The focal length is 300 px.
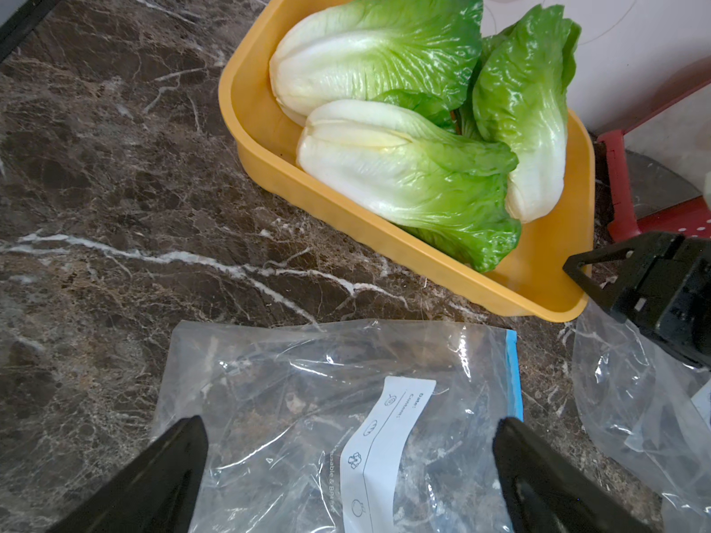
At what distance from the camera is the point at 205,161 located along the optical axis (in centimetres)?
25.8

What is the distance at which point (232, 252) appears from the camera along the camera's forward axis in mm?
247

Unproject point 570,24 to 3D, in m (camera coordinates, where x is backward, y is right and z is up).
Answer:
(-0.263, 0.185, 0.197)

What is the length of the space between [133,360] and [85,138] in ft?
0.554

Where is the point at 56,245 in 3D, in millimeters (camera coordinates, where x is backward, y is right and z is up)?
(-206, -214, 14)

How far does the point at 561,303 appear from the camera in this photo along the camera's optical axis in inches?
11.22

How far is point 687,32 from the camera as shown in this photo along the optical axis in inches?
15.52

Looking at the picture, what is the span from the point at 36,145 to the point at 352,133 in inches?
9.39

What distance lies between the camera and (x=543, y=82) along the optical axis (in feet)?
0.839

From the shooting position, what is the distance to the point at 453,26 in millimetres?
239

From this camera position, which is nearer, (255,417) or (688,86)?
(255,417)

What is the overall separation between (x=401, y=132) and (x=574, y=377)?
0.319m

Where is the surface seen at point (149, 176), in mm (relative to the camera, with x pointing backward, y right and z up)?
(-239, -169, 69)

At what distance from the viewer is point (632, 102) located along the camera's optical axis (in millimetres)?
473

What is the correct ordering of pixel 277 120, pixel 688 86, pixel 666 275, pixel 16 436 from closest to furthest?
pixel 16 436 → pixel 666 275 → pixel 277 120 → pixel 688 86

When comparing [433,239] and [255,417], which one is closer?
[255,417]

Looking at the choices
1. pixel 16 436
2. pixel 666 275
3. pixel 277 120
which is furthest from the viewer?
pixel 277 120

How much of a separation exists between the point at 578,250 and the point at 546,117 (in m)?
0.128

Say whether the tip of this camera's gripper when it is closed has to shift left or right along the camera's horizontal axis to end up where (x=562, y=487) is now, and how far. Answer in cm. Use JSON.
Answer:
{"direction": "right", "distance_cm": 4.9}

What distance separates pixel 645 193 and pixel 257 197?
1.607 feet

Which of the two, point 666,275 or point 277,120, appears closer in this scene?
point 666,275

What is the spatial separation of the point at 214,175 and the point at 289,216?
0.072m

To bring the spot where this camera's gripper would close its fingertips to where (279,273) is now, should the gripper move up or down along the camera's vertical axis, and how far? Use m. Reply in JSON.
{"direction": "up", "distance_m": 0.045}

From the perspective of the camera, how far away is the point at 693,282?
0.666ft

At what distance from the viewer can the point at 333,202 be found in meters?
0.219

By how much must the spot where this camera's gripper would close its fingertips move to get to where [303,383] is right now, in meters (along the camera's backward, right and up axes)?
(-0.145, -0.040, -0.039)

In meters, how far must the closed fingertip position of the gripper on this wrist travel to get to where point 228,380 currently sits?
0.161
